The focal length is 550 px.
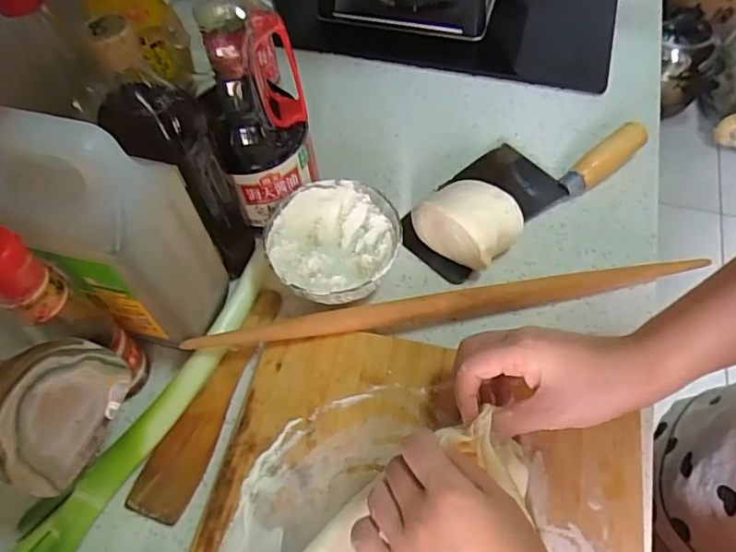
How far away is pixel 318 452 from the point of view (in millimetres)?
417

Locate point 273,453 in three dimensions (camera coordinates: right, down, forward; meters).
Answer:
(-0.072, 0.135, 0.417)

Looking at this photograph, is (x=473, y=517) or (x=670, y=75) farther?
(x=670, y=75)

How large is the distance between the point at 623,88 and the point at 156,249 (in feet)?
1.781

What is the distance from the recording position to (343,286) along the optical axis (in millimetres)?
458

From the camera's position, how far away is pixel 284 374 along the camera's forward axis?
452mm

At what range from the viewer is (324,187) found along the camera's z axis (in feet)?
1.681

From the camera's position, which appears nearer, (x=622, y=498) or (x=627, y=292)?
(x=622, y=498)

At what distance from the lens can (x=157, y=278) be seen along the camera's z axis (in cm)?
39.1

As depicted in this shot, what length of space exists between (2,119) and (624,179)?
533 mm

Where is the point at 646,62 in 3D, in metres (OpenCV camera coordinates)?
(0.334, -0.256, 0.655)

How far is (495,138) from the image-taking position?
606 mm

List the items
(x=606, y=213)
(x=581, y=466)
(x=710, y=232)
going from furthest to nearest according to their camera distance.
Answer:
(x=710, y=232) > (x=606, y=213) > (x=581, y=466)

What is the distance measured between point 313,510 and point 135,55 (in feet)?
1.080

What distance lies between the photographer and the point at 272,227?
0.497m

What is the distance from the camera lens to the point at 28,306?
1.130 feet

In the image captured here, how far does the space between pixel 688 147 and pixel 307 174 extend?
1587mm

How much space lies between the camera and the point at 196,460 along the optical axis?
1.426 ft

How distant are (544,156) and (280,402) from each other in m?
0.375

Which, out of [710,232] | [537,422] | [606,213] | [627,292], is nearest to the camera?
[537,422]

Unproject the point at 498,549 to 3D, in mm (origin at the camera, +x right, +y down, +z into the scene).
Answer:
(67, 141, 282)

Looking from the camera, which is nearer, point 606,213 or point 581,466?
point 581,466

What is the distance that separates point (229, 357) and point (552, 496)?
28.1 cm
